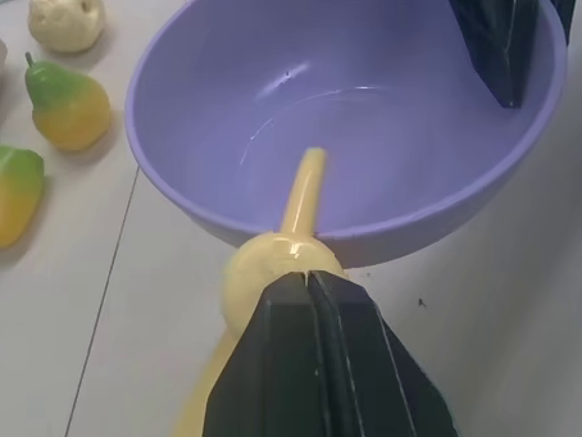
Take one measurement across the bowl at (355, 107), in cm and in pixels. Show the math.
Physical span ≈ 13.6 cm
Edges: (126, 107), (555, 107)
Span in the image = 555 − 126 = 429 px
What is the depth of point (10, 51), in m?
0.532
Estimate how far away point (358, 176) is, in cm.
19.4
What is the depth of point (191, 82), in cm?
20.5
